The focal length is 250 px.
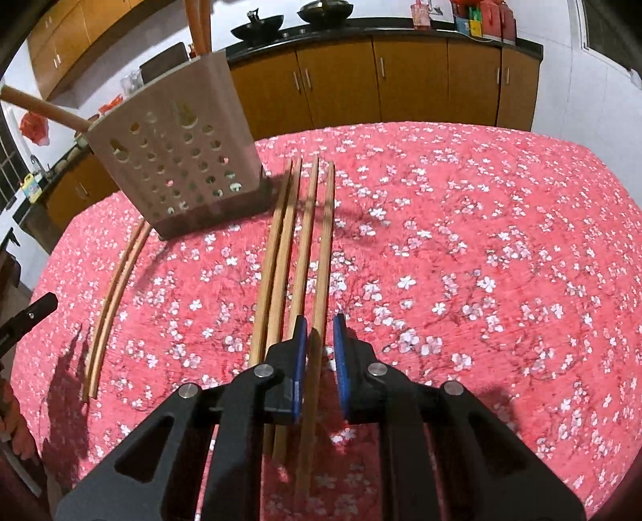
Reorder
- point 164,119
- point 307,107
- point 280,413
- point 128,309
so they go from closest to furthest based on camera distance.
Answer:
point 280,413
point 164,119
point 128,309
point 307,107

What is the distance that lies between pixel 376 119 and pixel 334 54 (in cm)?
44.9

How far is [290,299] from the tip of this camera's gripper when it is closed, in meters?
0.04

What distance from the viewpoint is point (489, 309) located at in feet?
0.41

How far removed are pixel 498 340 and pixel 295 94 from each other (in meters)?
1.34

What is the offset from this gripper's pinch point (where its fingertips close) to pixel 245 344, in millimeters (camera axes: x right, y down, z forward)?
(-48, 15, 12)

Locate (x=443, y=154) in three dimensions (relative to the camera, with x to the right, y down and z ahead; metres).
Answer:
(0.136, -0.117, 0.231)

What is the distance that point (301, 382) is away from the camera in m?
0.08

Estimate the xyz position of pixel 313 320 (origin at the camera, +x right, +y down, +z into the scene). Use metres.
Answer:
(-0.004, 0.035, 0.144)

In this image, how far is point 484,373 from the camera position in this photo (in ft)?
0.34

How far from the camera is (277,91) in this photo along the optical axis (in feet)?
3.44

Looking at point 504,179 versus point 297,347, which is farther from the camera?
point 504,179

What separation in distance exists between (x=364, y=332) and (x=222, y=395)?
3.50 inches

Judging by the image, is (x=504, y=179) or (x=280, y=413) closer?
(x=280, y=413)

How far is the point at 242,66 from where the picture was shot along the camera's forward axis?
0.91 meters

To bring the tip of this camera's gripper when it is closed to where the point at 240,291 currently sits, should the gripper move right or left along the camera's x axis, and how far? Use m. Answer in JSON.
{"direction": "left", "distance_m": 0.057}

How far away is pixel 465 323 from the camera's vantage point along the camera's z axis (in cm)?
12.3

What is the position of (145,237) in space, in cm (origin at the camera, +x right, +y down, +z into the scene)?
(-20.4, -2.7, 23.5)

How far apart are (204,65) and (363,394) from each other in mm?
192

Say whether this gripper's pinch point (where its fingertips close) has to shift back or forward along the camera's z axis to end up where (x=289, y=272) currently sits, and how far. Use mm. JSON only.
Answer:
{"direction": "forward", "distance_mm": 40}

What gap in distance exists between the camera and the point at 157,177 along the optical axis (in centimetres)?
16.8

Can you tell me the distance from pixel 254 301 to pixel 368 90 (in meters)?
1.32

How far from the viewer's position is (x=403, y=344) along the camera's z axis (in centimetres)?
12.5

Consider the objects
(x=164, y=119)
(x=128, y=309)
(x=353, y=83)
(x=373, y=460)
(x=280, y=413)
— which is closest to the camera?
(x=280, y=413)

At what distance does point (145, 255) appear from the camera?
0.709 ft

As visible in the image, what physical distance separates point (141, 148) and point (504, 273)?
0.28m
